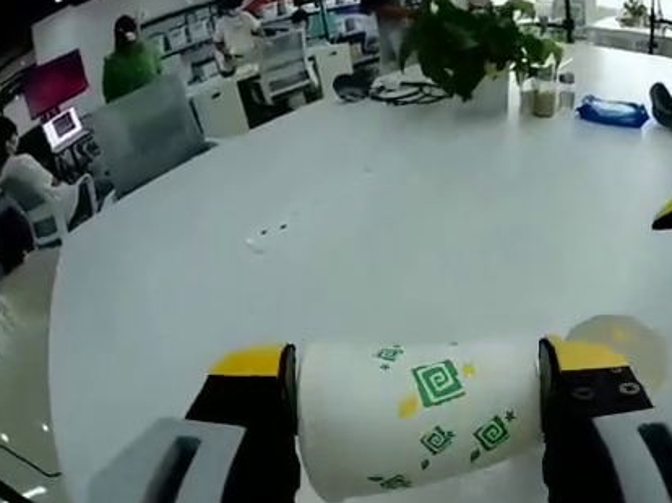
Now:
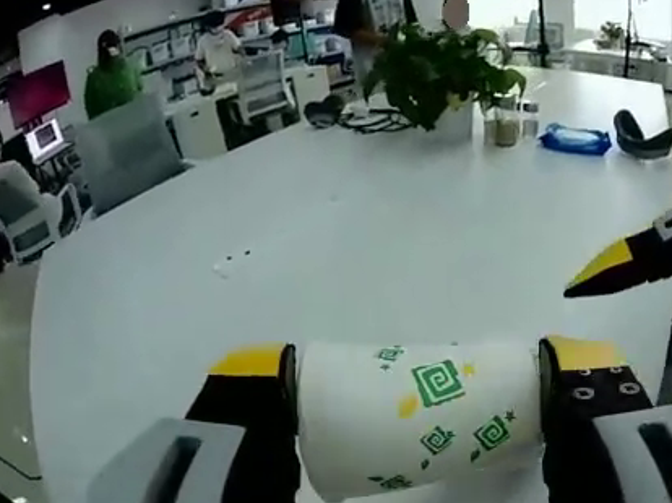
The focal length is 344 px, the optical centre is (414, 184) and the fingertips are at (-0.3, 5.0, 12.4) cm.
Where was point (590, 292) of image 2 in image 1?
[671, 225]
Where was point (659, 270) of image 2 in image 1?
out of view
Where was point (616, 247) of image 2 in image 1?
out of view
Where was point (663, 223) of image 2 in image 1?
out of view
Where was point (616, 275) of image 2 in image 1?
out of view
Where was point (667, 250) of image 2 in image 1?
out of view
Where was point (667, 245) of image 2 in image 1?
out of view
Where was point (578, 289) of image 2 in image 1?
[663, 221]
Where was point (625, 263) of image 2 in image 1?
out of view
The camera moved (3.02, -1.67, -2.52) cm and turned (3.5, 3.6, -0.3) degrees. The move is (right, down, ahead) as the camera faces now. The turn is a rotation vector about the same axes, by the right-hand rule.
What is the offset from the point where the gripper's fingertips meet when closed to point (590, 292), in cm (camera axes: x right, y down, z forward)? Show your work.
In image 1: (671, 225)
Lens distortion: too large to triangulate
Depth ~ 18.6 cm
Right of the camera ~ 10.9 cm
Down from the camera ~ 6.8 cm
Offset = (right, down, depth) - fingertips = (10.9, 6.8, 18.6) - (-0.3, 5.0, 12.4) = (11.2, 1.8, 6.2) cm
Is that point where the fingertips would close? no
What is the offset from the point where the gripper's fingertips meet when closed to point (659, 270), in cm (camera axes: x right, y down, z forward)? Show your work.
In image 1: out of view, so can't triangulate
Depth ~ 16.5 cm
Right of the camera ~ 14.9 cm
Down from the camera ~ 5.2 cm
Offset = (right, down, depth) - fingertips = (14.9, 5.2, 16.5) - (-0.3, 5.0, 12.4) = (15.2, 0.2, 4.1) cm
Is that point where the fingertips would close? no
